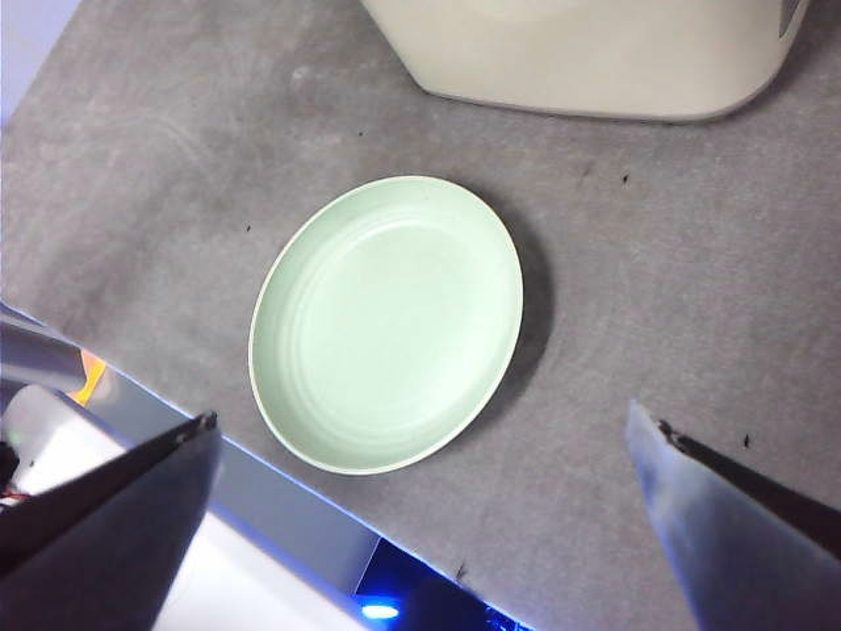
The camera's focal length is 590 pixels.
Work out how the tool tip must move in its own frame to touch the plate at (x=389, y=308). left 2.7 centimeters, down 6.9 centimeters and forward 25.8 centimeters
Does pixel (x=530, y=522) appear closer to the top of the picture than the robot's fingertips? no
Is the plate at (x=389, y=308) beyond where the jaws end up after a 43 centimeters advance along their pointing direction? no
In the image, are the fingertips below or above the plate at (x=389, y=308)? below
